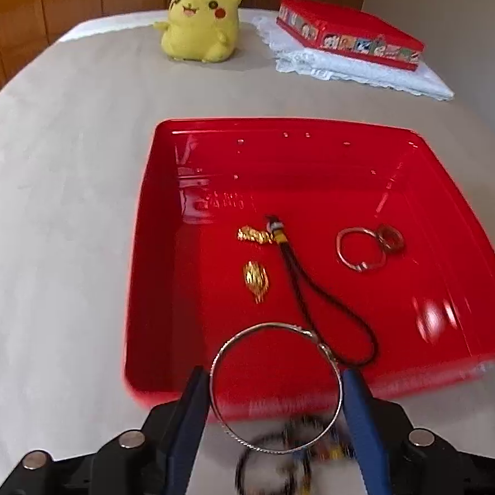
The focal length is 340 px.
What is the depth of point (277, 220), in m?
0.278
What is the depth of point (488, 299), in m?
0.230
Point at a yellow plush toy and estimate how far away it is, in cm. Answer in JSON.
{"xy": [199, 29], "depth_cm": 41.3}
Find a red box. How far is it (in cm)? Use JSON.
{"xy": [339, 29], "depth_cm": 46.8}
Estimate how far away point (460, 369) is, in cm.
19.1
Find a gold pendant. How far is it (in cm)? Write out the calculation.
Position in the image: (255, 276)
Opposite edges: (247, 262), (264, 295)
Size in the image = √((264 - 247)² + (295 - 262)²) = 37 px
Physical size ≈ 2.9 cm
Depth = focal length × physical size / size in the image = 340 × 2.9 / 37 = 26.6 cm
